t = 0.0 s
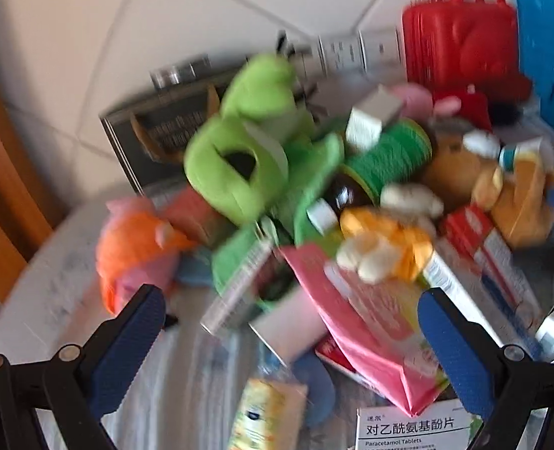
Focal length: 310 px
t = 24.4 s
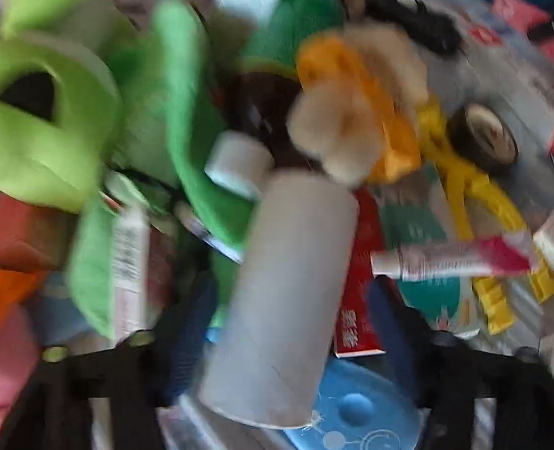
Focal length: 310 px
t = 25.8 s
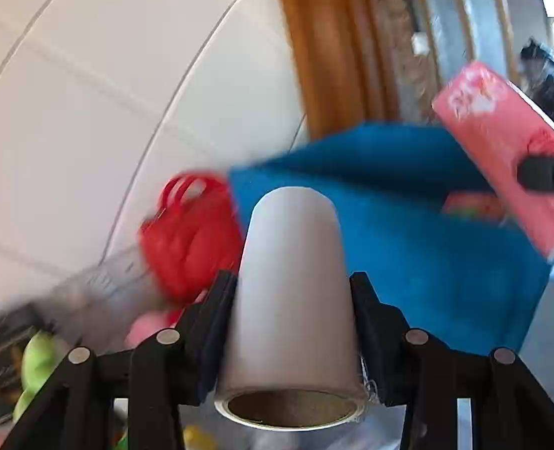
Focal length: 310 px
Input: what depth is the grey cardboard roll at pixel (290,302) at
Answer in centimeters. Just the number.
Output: 8.9
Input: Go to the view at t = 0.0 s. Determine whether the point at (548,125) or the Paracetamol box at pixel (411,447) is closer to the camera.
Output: Paracetamol box at pixel (411,447)
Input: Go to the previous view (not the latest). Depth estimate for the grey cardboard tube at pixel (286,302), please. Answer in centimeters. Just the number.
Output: 10.9
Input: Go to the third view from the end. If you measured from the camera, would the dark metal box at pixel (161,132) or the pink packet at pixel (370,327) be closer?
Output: pink packet
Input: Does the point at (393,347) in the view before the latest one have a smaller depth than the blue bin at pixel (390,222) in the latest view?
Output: Yes
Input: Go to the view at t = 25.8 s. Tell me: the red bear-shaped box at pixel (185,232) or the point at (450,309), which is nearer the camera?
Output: point at (450,309)
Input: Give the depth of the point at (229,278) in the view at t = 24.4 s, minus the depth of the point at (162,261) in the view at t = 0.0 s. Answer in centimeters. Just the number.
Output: -15.8
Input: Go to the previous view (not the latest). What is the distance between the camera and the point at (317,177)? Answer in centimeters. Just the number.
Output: 12.3
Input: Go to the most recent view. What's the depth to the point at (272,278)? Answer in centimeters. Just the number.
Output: 9.7
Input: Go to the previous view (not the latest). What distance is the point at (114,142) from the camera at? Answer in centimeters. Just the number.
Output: 16.4
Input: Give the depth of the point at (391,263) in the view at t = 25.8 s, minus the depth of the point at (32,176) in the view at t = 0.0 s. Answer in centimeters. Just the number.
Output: -21.2
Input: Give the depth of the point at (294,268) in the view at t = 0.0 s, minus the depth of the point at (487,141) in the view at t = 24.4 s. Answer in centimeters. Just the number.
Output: 8.0
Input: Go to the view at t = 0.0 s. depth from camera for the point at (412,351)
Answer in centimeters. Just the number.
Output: 18.4
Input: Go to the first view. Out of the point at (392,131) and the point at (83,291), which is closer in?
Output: point at (392,131)
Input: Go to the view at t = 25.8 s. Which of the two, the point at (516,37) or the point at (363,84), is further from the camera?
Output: point at (516,37)
